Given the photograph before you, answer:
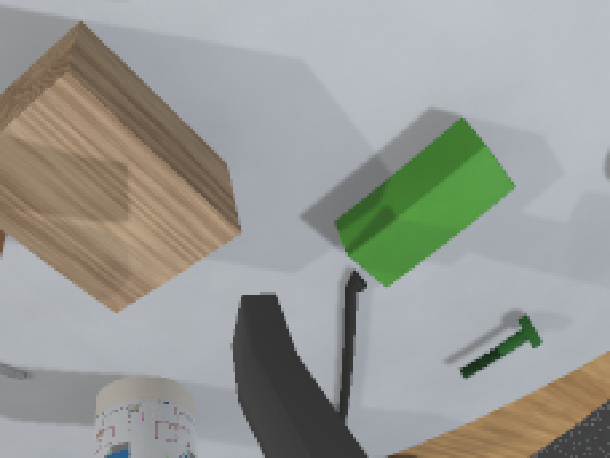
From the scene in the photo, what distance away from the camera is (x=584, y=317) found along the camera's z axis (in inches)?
13.87

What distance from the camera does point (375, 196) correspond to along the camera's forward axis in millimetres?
239

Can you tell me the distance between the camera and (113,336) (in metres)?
0.27

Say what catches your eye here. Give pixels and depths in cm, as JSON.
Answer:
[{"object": "block", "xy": [97, 175], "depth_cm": 16.4}]

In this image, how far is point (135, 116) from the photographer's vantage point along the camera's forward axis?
16.5 cm
